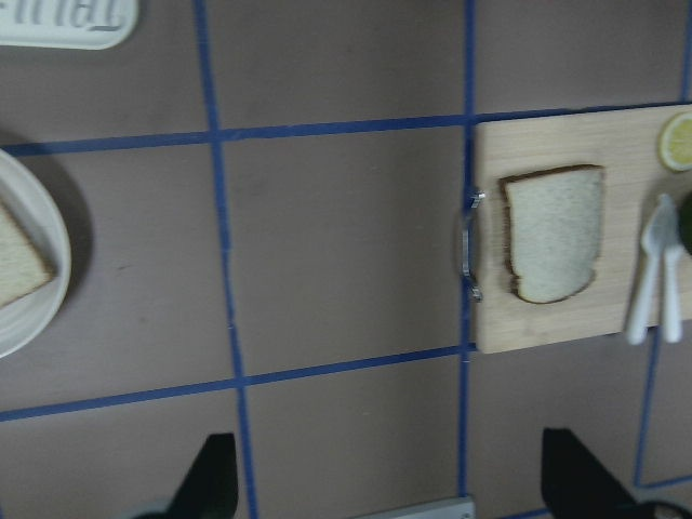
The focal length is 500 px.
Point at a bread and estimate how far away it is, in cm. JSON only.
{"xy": [554, 208], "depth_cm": 49.1}
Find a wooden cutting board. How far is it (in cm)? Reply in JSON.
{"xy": [619, 141], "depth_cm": 50.0}
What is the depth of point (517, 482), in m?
0.603
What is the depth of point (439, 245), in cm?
50.7
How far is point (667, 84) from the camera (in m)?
0.509
